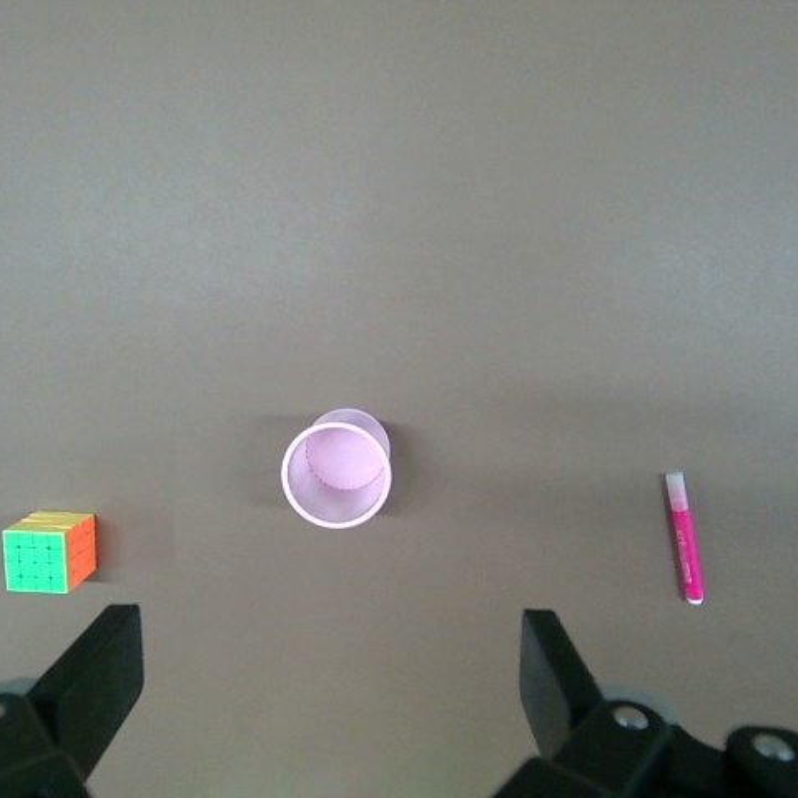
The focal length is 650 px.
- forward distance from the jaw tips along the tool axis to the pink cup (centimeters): 43.7
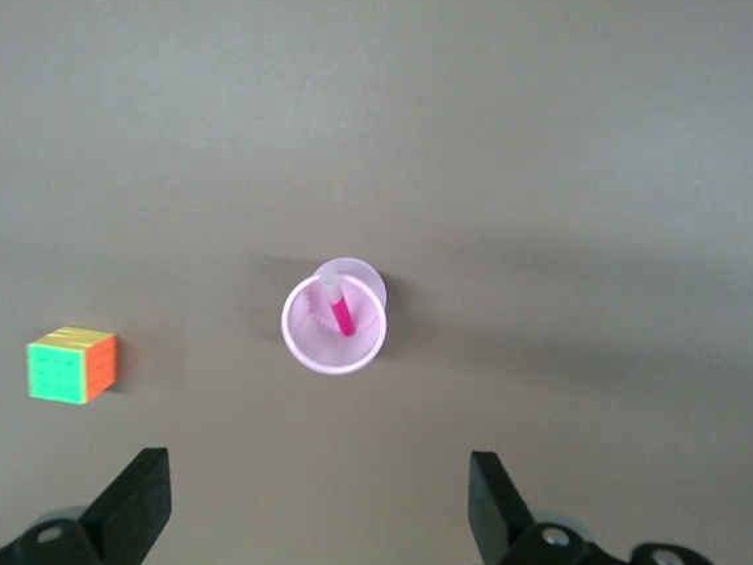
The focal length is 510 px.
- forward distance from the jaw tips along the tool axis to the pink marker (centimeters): 26.0
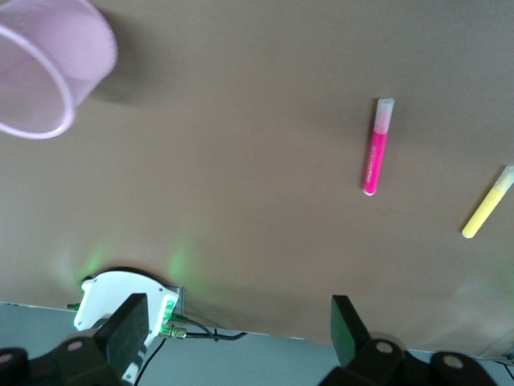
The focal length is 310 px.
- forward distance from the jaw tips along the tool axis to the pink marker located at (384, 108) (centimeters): 16.2
